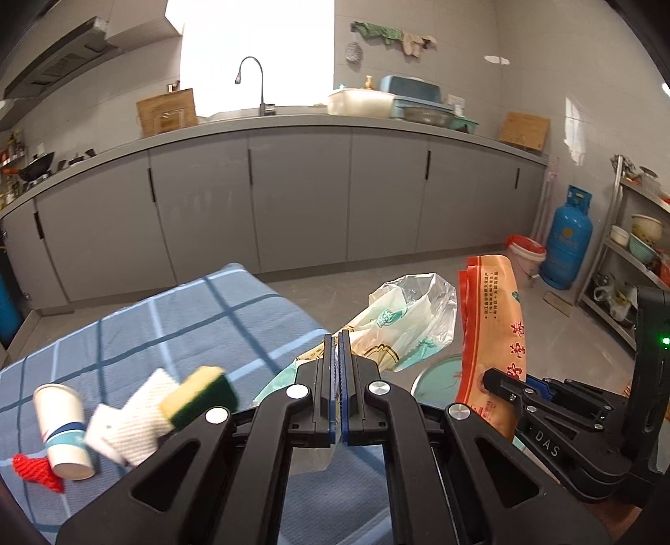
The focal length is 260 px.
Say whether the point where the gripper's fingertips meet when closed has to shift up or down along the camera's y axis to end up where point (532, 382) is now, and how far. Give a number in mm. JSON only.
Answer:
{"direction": "down", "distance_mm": 42}

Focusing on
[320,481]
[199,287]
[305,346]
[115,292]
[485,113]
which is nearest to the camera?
[320,481]

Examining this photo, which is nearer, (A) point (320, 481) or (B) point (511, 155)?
(A) point (320, 481)

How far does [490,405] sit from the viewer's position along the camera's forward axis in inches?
5.81

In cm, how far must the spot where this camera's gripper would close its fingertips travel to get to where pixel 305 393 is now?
5.5

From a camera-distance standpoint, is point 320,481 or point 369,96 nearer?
point 320,481

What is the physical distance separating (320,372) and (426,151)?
4.160 feet

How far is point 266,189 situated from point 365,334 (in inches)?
38.88

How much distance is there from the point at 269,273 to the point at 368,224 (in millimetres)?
533

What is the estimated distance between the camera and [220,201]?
966mm

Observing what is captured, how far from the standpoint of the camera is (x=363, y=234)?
1.24 meters

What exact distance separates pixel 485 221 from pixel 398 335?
1.65m

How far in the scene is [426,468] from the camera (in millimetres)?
45

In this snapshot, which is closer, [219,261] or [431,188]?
[219,261]

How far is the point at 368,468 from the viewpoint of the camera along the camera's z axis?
0.547ft

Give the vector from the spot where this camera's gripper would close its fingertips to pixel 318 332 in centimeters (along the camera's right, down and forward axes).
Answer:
(-1.6, 3.4, 17.5)

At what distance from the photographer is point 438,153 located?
43.62 inches

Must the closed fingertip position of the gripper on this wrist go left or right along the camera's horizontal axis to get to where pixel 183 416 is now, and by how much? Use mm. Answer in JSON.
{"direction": "left", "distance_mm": 115}

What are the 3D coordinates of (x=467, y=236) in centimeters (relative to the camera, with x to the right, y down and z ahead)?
(84.4, -24.3, 144.2)

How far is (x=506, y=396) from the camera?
132 mm

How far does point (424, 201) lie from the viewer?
1.23 meters

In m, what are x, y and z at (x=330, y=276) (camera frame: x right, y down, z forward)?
(-0.007, 0.004, 1.318)

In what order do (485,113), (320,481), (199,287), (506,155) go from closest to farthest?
(320,481) → (199,287) → (506,155) → (485,113)

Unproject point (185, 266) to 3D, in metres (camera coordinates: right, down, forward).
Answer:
(-0.675, -0.039, 1.059)

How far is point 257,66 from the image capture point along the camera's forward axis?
103.1 centimetres

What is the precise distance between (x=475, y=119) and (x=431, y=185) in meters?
1.12

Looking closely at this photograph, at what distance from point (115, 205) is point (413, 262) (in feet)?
5.12
